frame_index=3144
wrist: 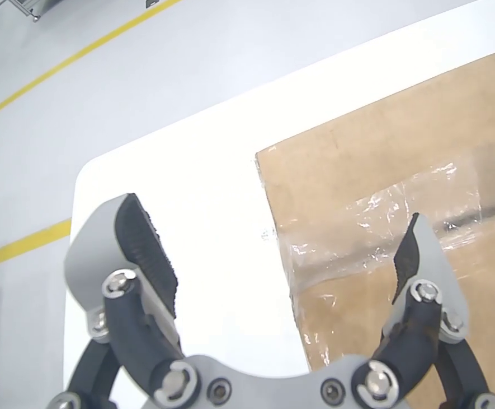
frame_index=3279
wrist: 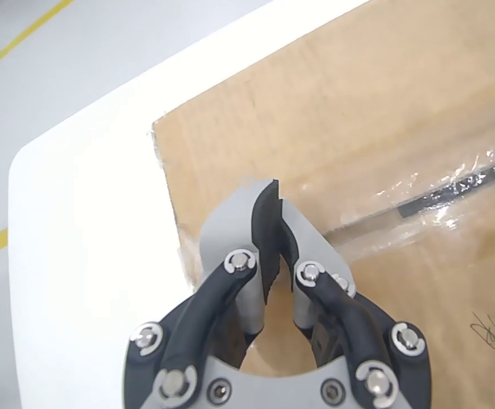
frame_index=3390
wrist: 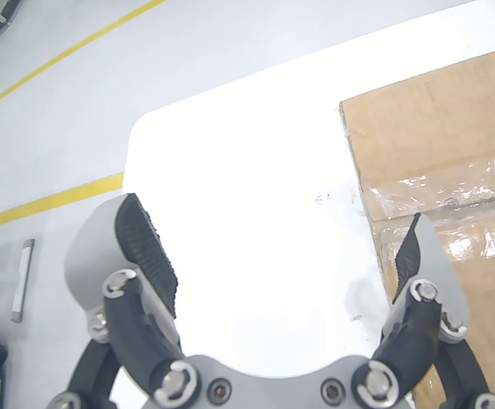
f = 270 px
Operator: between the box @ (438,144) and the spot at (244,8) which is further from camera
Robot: The spot at (244,8) lies farther out.
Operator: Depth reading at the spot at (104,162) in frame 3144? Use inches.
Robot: Close to 23.6 in.
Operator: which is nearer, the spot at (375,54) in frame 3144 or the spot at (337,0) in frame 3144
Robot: The spot at (375,54) in frame 3144 sits closer.
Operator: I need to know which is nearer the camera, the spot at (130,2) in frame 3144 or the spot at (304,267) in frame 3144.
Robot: That's the spot at (304,267) in frame 3144.
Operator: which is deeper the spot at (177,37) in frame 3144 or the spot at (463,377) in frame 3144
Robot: the spot at (177,37) in frame 3144
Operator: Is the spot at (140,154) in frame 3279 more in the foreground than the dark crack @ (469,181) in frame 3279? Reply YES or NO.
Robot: NO
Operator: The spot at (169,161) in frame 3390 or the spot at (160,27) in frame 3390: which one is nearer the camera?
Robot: I'd say the spot at (169,161) in frame 3390.
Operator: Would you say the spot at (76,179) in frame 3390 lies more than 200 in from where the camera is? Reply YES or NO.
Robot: NO
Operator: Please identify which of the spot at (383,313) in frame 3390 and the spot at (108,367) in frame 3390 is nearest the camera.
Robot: It's the spot at (108,367) in frame 3390.
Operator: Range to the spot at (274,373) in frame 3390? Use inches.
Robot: I'd estimate 13.6 in.
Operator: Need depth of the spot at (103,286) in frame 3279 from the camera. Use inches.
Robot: The camera is 15.8 in from the spot at (103,286) in frame 3279.
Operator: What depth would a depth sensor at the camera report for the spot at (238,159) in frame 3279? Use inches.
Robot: The camera is 6.4 in from the spot at (238,159) in frame 3279.
